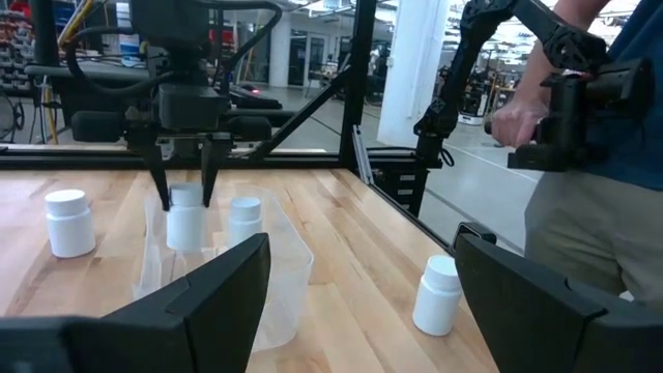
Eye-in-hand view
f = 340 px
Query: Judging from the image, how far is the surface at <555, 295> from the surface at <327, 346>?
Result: Best guess: 226 millimetres.
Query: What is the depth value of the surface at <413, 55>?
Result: 2912 millimetres or so.
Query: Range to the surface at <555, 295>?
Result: About 65 millimetres.
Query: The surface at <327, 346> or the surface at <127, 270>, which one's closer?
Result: The nearer one is the surface at <327, 346>.
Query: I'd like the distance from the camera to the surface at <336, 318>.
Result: That's 288 millimetres.
